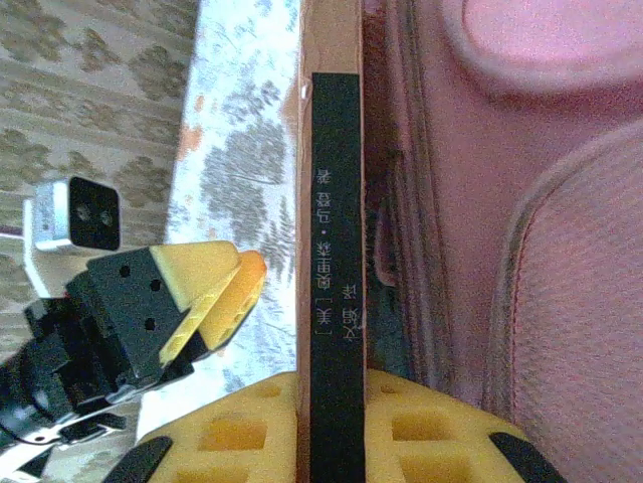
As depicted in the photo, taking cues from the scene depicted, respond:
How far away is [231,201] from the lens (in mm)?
348

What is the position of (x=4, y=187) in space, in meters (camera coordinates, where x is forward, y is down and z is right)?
(0.431, -0.059, -0.356)

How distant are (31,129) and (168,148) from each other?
15.0 centimetres

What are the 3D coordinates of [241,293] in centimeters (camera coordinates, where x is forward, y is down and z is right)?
(23.5, 3.1, -5.0)

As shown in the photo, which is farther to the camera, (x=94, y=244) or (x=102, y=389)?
(x=94, y=244)

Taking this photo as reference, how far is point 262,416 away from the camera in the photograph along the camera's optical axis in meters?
0.070

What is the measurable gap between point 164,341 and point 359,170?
5.34 inches

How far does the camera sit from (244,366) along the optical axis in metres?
0.308

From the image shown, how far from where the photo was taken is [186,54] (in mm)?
519

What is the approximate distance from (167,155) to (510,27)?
515 millimetres

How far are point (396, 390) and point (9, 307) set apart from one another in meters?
0.541

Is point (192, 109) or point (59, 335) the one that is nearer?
point (59, 335)

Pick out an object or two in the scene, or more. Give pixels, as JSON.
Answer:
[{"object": "bag", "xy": [473, 201]}]

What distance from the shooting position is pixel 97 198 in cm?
23.8

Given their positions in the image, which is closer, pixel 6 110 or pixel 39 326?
pixel 39 326

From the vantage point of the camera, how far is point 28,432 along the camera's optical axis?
0.195 meters

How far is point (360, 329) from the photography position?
72mm

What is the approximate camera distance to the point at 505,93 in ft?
0.297
